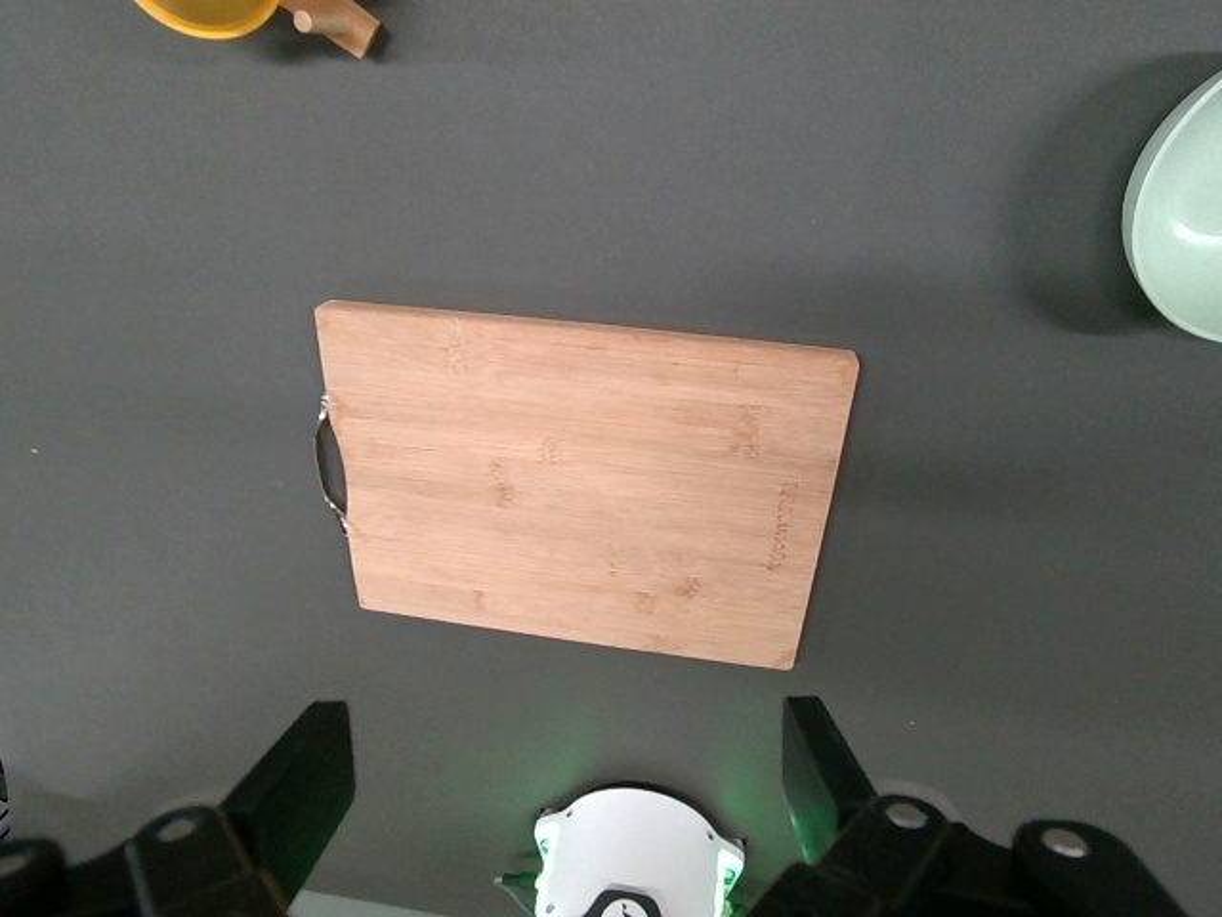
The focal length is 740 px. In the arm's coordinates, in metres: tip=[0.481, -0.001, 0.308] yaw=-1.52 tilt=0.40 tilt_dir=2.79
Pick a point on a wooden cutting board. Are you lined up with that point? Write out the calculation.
Wooden cutting board: pixel (583, 488)
Spot straight below the gripper: (682, 344)
Error right in the image ≈ -0.063 m
Error up in the image ≈ -0.100 m
Image right, in the arm's axes = (cos(yaw), sin(yaw)) = (cos(-1.52), sin(-1.52)) = (0.051, -0.999)
Image up, in the arm's axes = (-sin(yaw), cos(yaw)) = (0.999, 0.051)
Move = error right * image right + error up * image up = -0.063 * (0.051, -0.999) + (-0.100) * (0.999, 0.051) = (-0.103, 0.058) m
Target = tip + move = (0.481, -0.001) + (-0.103, 0.058) = (0.378, 0.057) m
Distance to move = sqrt((-0.103)^2 + 0.058^2) = 0.118 m
Lined up (within 0.02 m)? 0.118 >= 0.02, so no
